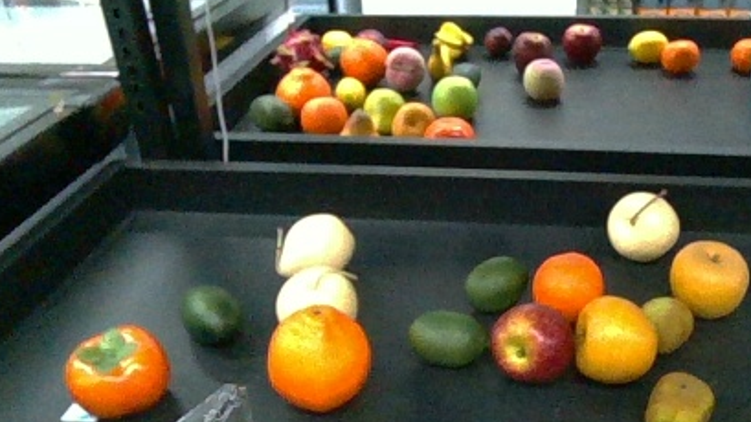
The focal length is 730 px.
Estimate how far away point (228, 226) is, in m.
1.009
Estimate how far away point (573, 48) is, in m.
1.781
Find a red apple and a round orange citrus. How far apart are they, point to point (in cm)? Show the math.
Red apple: at (533, 347), depth ≈ 71.0 cm
Round orange citrus: at (322, 353), depth ≈ 66.7 cm
Difference in the image plane ≈ 19.5 cm
Depth difference = 71.0 − 66.7 = 4.3 cm
Straight-line distance = √(difference in the image plane² + depth difference²) = √(19.5² + 4.3²) = 20.0 cm
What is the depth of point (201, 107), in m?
1.042
